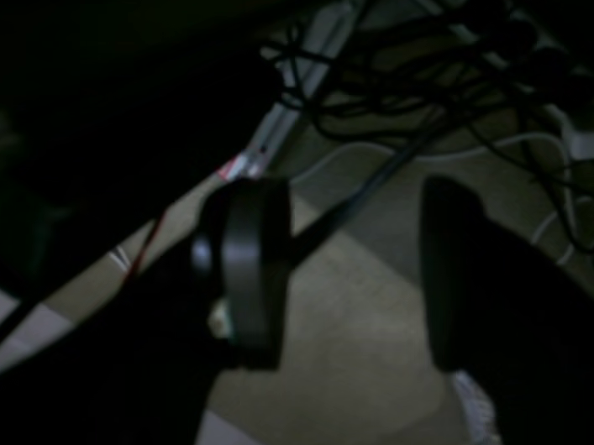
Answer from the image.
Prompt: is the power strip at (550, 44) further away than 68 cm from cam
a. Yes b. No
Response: b. No

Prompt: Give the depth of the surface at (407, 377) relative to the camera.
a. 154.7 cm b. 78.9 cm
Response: b. 78.9 cm

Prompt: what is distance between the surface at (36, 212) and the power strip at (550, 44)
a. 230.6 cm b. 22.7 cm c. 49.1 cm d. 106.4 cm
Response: c. 49.1 cm

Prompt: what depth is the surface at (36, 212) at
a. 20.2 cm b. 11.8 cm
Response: b. 11.8 cm

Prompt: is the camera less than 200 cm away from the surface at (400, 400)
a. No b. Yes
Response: b. Yes

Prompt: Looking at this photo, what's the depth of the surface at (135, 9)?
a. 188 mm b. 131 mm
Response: b. 131 mm

